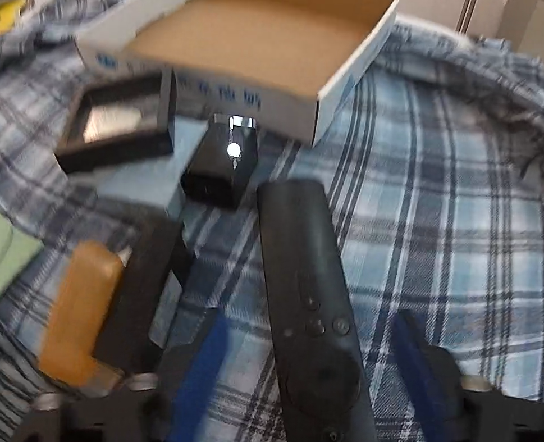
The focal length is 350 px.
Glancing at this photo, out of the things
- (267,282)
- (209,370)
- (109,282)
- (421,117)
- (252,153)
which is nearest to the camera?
(209,370)

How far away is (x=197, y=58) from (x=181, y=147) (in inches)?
5.16

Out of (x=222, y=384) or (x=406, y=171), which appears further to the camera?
(x=406, y=171)

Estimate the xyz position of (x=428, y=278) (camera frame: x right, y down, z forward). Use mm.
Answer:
(80, 30, 164)

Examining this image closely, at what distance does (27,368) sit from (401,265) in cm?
19.9

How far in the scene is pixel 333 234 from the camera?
6.63 inches

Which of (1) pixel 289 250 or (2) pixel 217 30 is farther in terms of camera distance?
(2) pixel 217 30

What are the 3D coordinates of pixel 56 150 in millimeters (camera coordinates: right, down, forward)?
(-121, -39, 163)

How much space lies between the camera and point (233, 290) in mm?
164

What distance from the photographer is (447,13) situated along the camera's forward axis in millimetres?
1228

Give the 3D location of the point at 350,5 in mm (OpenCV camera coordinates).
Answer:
(72, -213, 286)

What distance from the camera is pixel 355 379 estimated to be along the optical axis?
0.414ft

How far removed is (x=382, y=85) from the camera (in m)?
0.254

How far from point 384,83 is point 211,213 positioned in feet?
0.583

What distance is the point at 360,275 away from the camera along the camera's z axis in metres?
0.167

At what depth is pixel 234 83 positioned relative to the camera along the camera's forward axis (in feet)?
0.657

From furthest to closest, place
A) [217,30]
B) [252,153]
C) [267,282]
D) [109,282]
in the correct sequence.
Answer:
1. [217,30]
2. [252,153]
3. [267,282]
4. [109,282]

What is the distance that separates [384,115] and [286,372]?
0.188m

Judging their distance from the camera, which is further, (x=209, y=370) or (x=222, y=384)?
(x=222, y=384)

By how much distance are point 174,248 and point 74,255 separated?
4.4cm

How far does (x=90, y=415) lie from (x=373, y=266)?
14.4 centimetres

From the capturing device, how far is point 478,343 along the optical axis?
14.2cm

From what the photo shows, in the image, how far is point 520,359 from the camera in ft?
0.440
